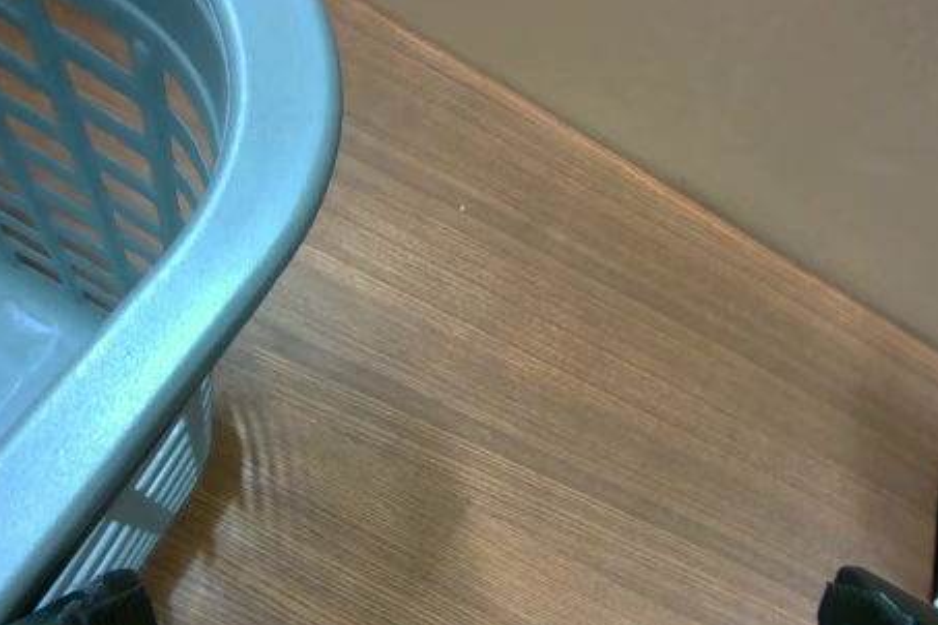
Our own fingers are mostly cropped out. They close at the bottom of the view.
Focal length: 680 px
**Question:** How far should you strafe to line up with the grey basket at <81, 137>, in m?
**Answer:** 0.128 meters to the left

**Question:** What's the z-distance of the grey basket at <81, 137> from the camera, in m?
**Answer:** 0.209 meters

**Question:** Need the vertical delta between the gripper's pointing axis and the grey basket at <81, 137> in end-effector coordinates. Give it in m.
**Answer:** 0.045 meters up

